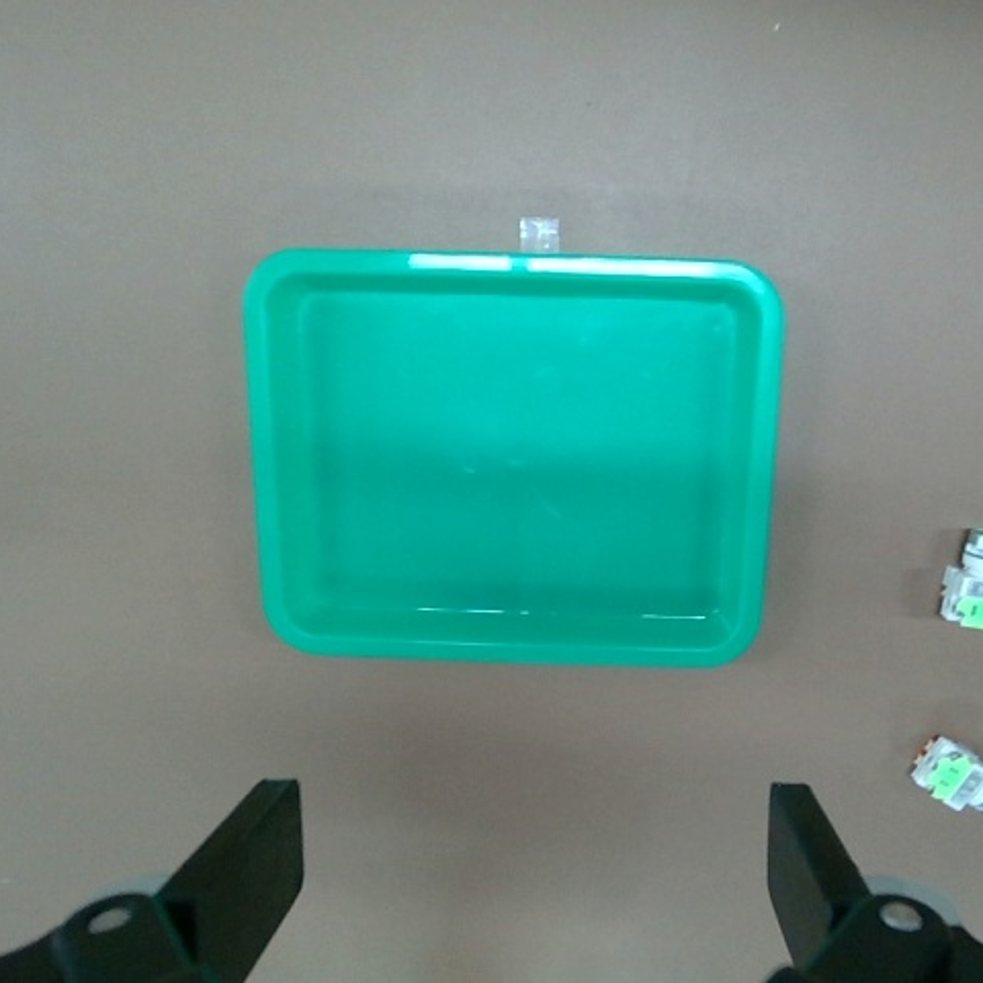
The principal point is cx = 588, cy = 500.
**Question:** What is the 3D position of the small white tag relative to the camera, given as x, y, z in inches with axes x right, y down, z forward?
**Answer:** (-1.3, -6.7, 19.8)

